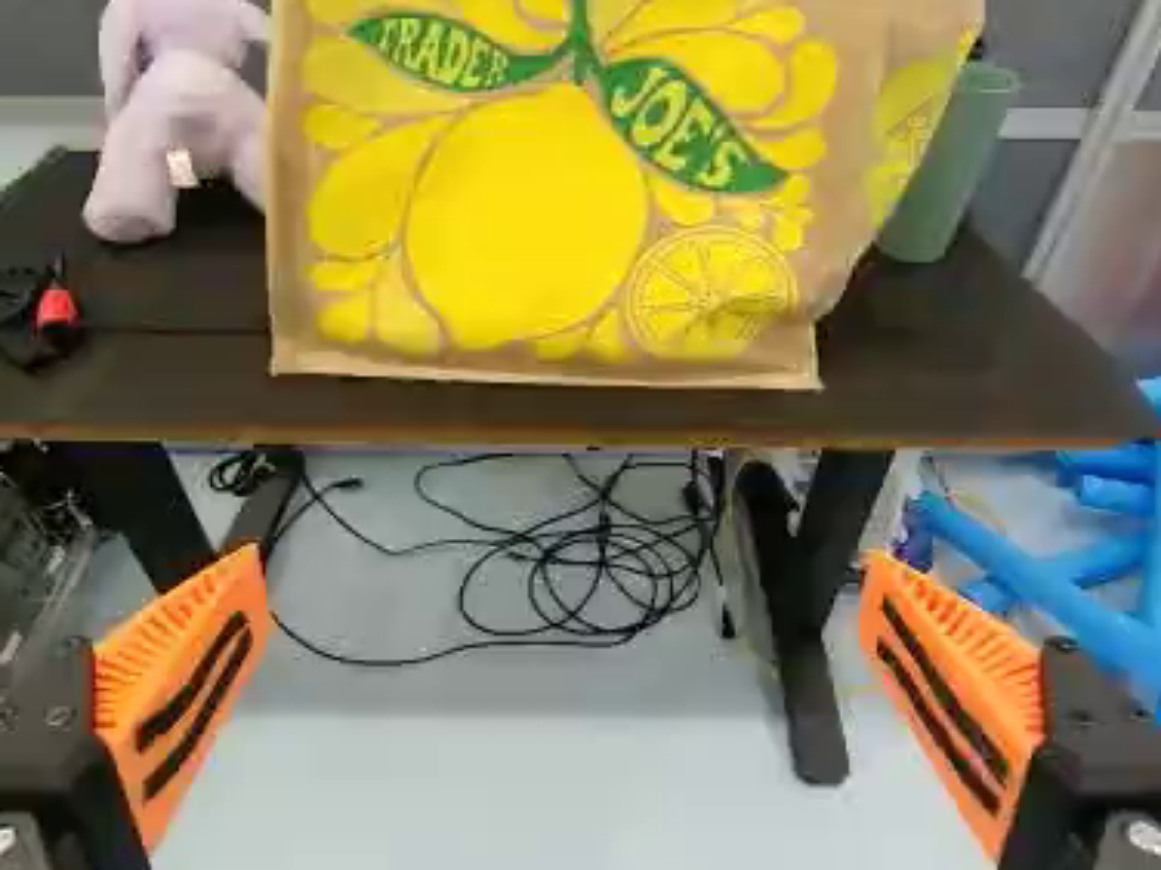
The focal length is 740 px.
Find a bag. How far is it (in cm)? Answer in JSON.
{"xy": [538, 192], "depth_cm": 53.5}
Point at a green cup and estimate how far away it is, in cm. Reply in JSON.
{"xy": [955, 161], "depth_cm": 66.5}
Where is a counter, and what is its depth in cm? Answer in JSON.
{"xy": [974, 371], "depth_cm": 61.4}
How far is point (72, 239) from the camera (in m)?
0.747
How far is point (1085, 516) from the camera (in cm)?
133.1
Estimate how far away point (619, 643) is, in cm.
114.5
